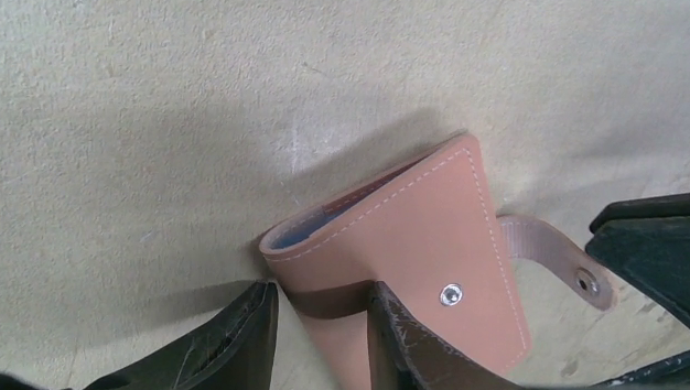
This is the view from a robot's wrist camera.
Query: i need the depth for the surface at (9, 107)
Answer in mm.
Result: 104 millimetres
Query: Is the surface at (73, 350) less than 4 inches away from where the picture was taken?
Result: No
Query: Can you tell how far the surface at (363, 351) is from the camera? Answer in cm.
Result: 15.9 centimetres
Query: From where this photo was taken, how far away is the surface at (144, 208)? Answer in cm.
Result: 12.6 centimetres
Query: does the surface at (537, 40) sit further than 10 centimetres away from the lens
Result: Yes
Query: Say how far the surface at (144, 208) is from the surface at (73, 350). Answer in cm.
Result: 4.9 centimetres
